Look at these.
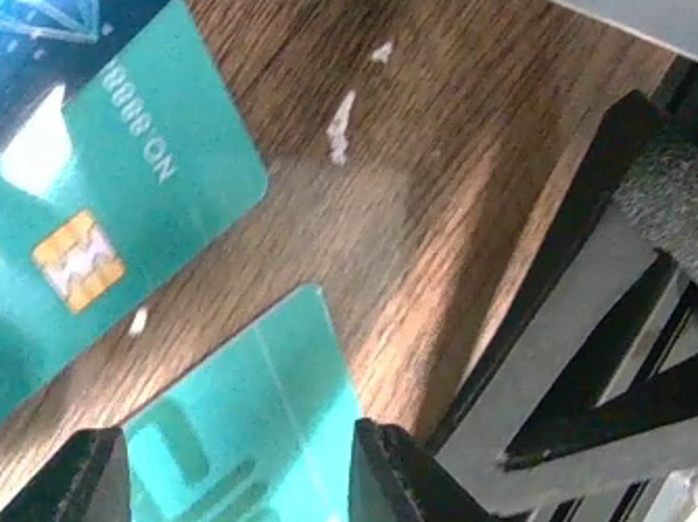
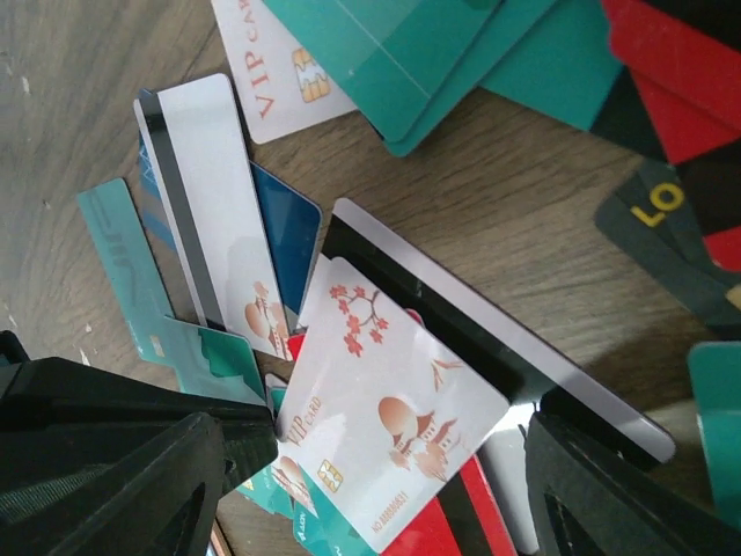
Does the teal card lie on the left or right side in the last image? Right.
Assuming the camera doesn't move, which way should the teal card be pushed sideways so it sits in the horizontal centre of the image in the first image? Right.
